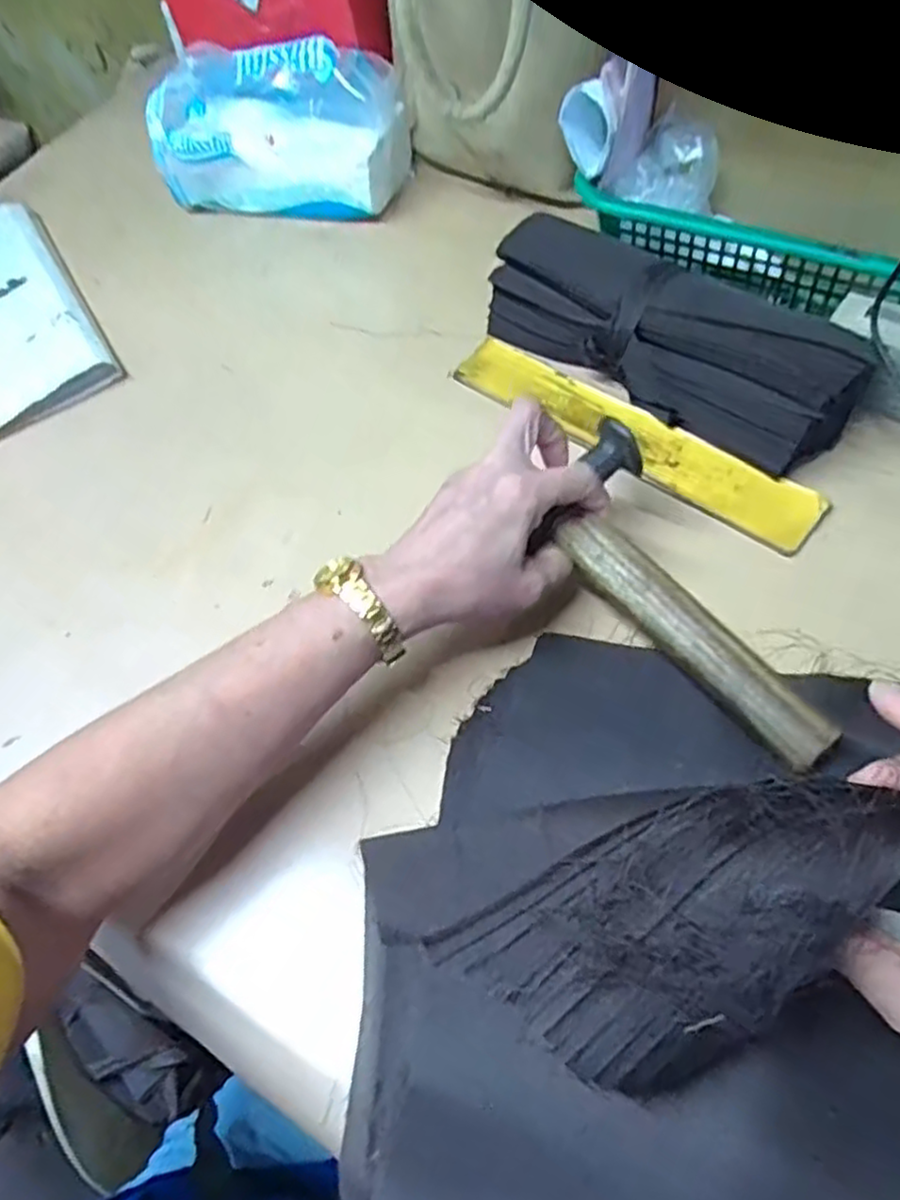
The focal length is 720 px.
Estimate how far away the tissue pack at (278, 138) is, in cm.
64.3
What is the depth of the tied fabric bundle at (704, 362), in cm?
49.1
